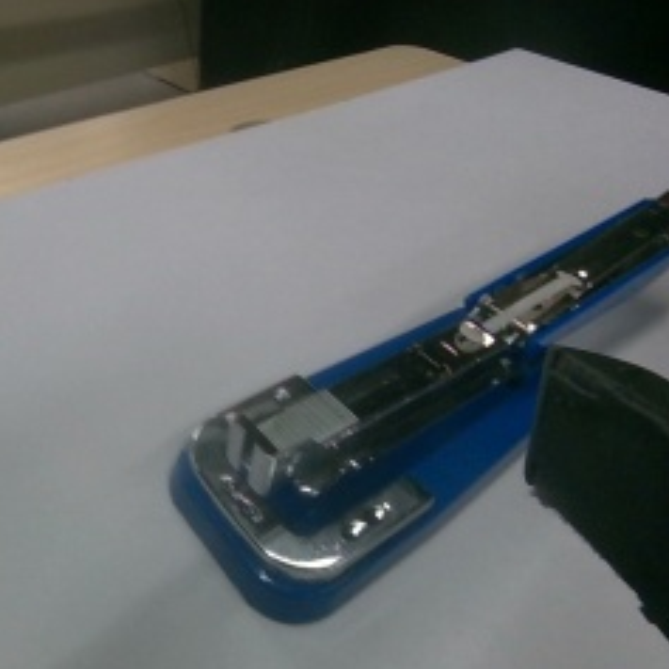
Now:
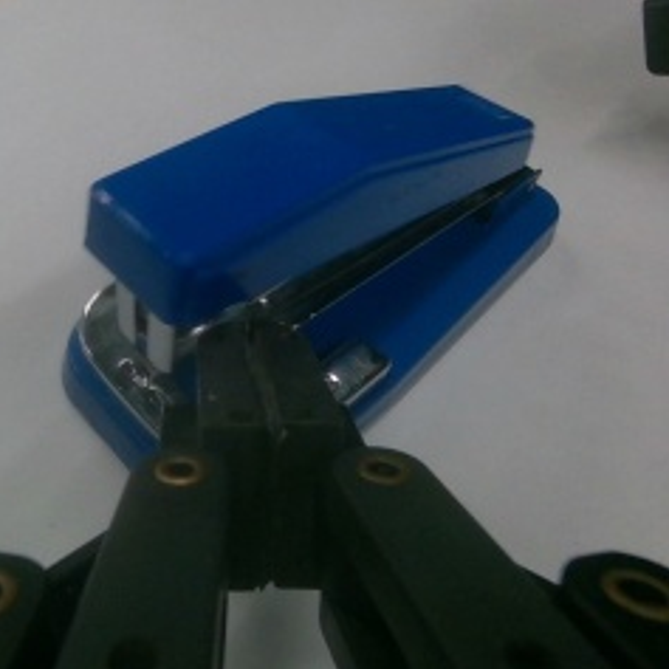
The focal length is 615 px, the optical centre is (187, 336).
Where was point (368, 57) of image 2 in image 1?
[424, 232]
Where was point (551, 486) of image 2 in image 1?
[569, 617]
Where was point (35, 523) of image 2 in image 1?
[146, 600]
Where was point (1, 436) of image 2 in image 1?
[120, 527]
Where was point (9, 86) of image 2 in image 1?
[129, 239]
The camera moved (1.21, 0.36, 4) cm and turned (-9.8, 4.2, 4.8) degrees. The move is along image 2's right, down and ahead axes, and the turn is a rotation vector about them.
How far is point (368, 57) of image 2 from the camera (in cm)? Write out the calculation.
Same point in image 1: (424, 232)
Lens distortion: small
Without the rotation = (424, 232) rotated by (9.8, -4.2, -4.8) degrees = (369, 105)
Shift in y = 105 − 57 = 48 px
Pixels from centre = 105 − 336 = -231 px
Depth = (focal length × move down − pixels from centre × move ahead) / shift = (615 × 0.36 − (-231) × 4) / 48 = (221.4 − (-924)) / 48 = 1145.4 / 48 = 23.9 cm
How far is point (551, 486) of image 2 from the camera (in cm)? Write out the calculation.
Same point in image 1: (569, 617)
Lens distortion: small
Without the rotation = (569, 617) rotated by (9.8, -4.2, -4.8) degrees = (506, 462)
Shift in x = 506 − 551 = -45 px
Pixels from centre = 506 − 187 = 319 px
Depth = (focal length × move right − pixels from centre × move ahead) / shift = (615 × 1.21 − 319 × 4) / (-45) = (744.15 − 1276) / (-45) = -531.85 / (-45) = 11.8 cm
